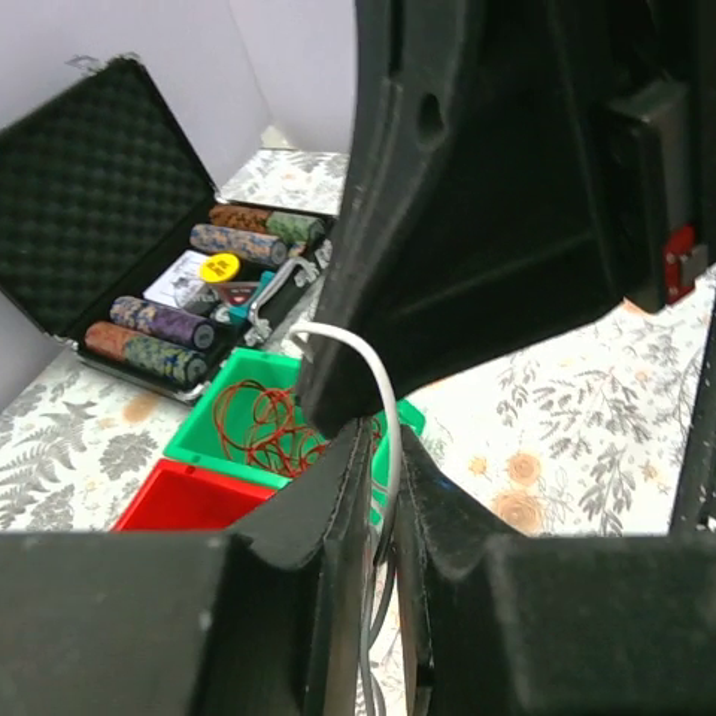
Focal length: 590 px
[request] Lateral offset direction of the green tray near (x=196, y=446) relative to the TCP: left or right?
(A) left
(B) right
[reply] (A) left
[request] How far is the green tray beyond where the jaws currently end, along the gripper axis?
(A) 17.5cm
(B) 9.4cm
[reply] (A) 17.5cm
